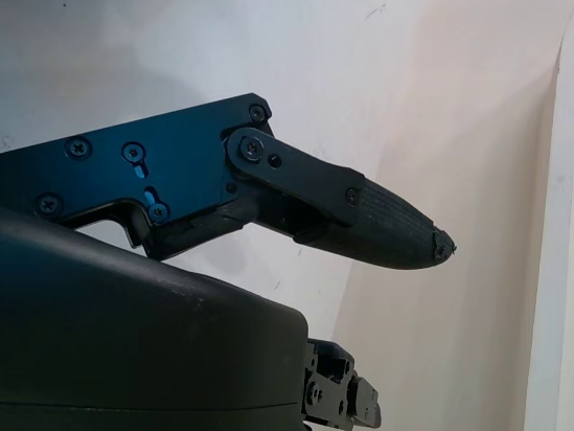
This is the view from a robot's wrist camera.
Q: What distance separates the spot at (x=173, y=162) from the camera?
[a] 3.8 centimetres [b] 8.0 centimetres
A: [b] 8.0 centimetres
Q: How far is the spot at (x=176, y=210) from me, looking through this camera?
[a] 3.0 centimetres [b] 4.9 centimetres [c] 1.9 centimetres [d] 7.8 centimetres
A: [d] 7.8 centimetres
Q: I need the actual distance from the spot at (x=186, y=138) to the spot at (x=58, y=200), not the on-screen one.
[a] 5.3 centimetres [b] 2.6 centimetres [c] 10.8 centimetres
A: [b] 2.6 centimetres
